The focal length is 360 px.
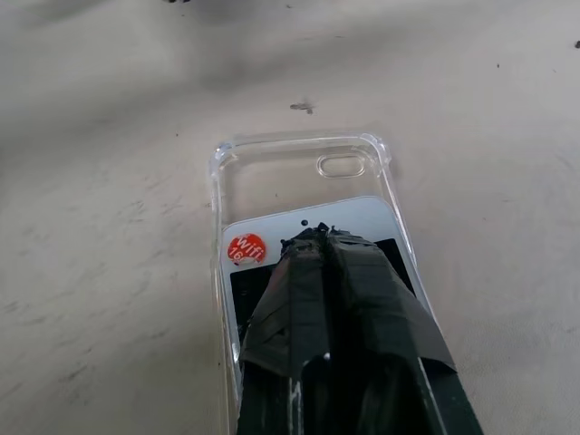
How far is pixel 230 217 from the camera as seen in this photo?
108mm

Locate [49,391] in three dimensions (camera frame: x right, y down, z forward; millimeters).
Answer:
(-60, 44, 90)

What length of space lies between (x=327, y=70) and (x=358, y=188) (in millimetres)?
47

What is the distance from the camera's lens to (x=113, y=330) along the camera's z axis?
0.095 meters

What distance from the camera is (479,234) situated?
0.107m

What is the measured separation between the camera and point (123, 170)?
0.370 feet

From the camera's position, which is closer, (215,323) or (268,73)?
(215,323)

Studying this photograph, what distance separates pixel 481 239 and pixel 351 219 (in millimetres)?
40

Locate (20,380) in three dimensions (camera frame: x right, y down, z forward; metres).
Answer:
(-0.067, 0.042, 0.090)

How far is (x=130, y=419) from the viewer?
8.7 centimetres

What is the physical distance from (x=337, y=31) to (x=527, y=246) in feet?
0.322

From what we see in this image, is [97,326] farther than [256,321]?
Yes

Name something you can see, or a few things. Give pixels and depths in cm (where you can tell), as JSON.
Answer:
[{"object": "clear case", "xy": [299, 159]}, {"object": "white phone", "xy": [355, 216], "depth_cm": 10.4}]

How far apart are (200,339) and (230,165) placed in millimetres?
53

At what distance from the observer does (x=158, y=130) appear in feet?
0.386

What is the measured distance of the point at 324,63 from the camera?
128mm

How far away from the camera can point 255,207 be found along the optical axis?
0.358ft

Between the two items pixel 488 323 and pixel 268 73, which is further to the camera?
pixel 268 73
